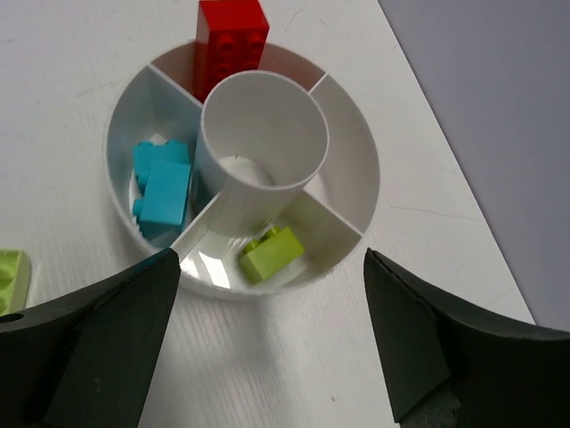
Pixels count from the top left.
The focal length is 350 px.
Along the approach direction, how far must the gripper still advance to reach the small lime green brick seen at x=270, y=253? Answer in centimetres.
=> 3.3
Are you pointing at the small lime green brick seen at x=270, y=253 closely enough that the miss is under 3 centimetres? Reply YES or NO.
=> NO.
